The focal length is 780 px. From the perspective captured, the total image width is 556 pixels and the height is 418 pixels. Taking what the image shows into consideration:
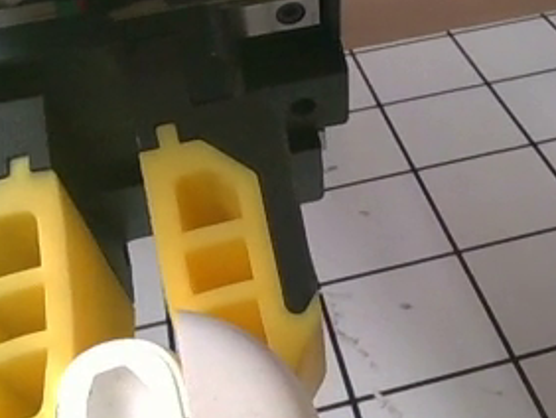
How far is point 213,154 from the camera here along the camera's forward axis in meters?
0.14

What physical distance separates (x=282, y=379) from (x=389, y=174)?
1.674 ft

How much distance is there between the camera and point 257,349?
11.1 centimetres

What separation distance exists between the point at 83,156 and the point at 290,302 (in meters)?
0.06

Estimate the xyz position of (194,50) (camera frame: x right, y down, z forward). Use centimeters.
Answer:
(-1.5, -2.9, 14.5)

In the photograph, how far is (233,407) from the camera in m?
0.10

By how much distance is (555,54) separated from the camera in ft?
2.34

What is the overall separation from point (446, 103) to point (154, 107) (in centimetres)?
55.6

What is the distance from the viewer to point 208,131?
0.463 ft

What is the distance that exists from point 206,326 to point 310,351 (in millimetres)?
25

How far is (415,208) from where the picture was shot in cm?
57.2

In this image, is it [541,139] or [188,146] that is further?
[541,139]

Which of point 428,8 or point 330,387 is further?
point 428,8

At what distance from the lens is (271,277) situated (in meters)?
0.13

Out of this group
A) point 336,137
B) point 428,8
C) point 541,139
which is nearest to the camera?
point 541,139

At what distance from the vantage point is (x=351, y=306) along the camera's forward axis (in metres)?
0.51

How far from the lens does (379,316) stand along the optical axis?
0.49m

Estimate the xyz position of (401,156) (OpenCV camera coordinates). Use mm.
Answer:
(100, -42, 625)

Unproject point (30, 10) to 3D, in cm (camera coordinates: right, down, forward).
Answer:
(-4.5, -3.6, 15.0)

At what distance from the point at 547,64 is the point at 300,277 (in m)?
0.64

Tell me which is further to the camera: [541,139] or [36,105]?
[541,139]

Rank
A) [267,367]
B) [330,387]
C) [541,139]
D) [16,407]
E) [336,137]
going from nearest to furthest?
[267,367]
[16,407]
[330,387]
[541,139]
[336,137]
